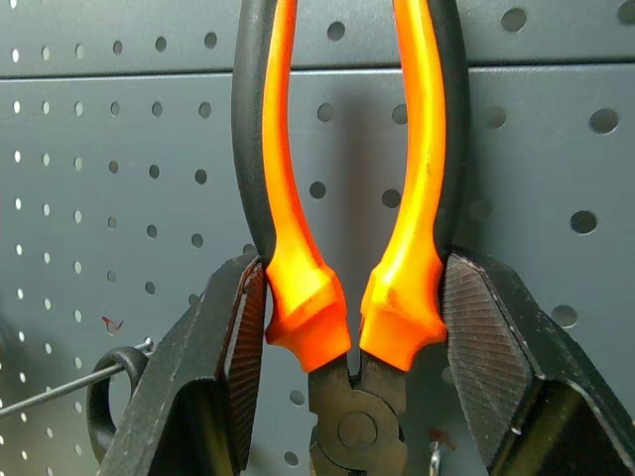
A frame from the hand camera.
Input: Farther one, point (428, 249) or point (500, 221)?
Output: Point (500, 221).
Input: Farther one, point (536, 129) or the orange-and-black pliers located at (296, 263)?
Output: Point (536, 129).
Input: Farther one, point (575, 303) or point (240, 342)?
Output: Point (575, 303).
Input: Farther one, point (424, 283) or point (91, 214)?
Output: Point (91, 214).
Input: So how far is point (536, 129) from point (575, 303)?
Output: 5.0cm.
